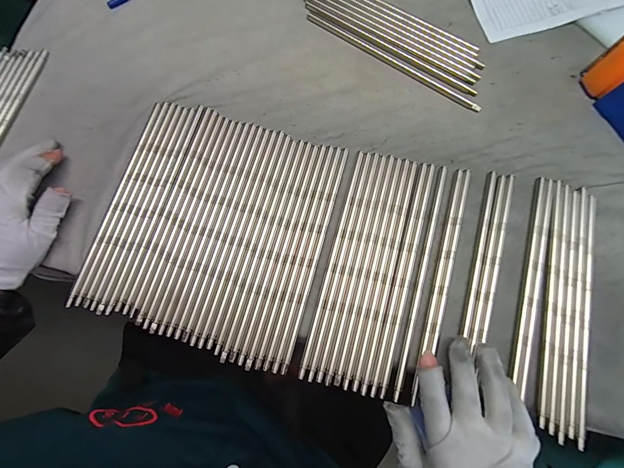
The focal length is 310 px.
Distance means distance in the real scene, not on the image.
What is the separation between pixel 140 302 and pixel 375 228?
0.770 feet

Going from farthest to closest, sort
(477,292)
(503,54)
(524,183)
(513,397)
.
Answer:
(503,54) > (524,183) > (477,292) > (513,397)

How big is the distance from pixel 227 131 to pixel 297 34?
0.500ft

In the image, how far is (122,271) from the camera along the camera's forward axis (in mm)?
295

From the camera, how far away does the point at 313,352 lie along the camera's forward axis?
0.899 feet

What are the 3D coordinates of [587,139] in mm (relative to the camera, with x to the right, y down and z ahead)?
(289, -100, 322)

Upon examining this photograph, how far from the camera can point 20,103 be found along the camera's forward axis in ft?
1.176

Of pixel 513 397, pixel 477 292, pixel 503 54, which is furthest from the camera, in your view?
pixel 503 54

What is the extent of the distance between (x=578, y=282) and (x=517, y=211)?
82 mm

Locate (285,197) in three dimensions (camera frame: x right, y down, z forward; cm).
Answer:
(-2.7, -3.7, 31.1)

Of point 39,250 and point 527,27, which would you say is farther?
point 527,27

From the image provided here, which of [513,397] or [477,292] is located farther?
[477,292]

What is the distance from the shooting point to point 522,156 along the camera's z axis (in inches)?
12.54

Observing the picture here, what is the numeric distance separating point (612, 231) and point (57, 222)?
1.783ft

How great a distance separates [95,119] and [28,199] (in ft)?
0.373

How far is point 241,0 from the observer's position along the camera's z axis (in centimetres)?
37.9

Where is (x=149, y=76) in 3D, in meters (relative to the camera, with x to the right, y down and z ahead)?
(-0.189, -0.183, 0.356)

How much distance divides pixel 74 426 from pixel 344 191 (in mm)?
288

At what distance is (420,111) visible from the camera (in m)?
0.334

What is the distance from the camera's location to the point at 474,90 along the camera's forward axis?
34.0cm

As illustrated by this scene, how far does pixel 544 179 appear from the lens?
310 mm

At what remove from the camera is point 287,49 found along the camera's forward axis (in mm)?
361

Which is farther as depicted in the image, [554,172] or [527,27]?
[527,27]
